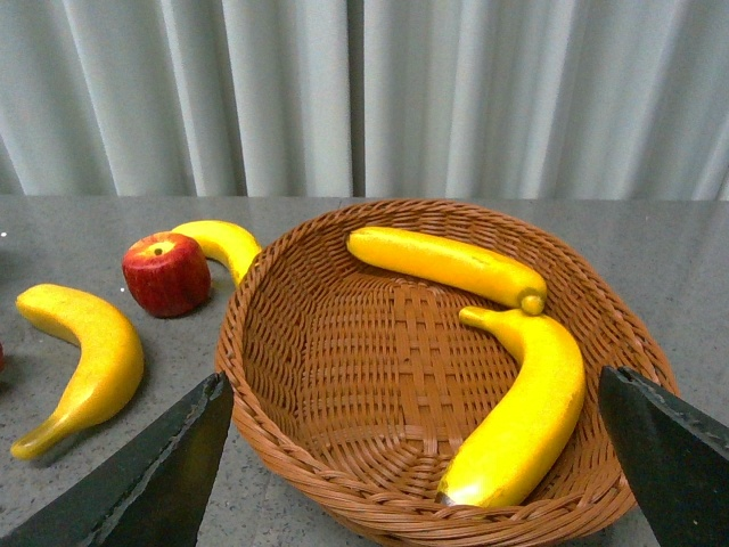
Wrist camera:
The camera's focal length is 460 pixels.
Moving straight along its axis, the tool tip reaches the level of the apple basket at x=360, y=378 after 0.16 metres.
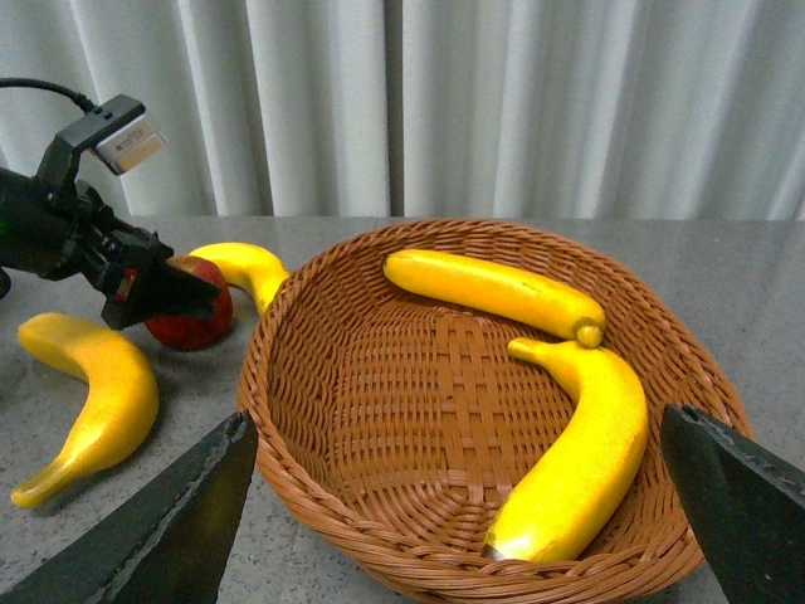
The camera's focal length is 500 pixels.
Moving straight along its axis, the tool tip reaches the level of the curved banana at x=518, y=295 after 0.25 metres.
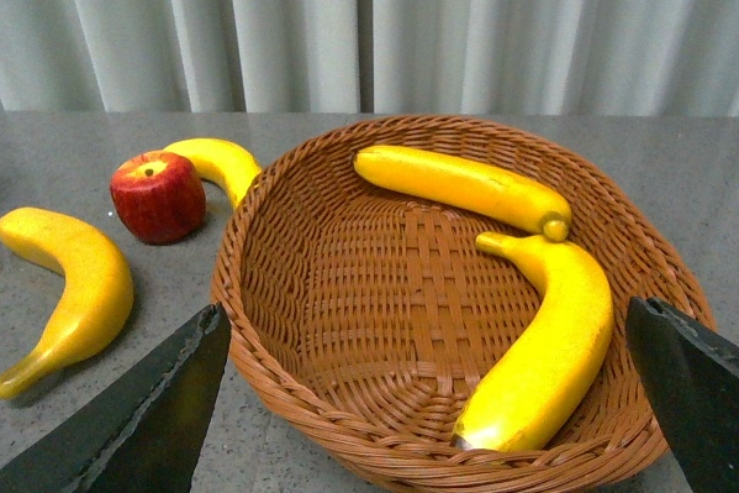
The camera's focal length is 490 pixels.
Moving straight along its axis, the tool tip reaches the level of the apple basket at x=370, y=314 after 0.16 metres.
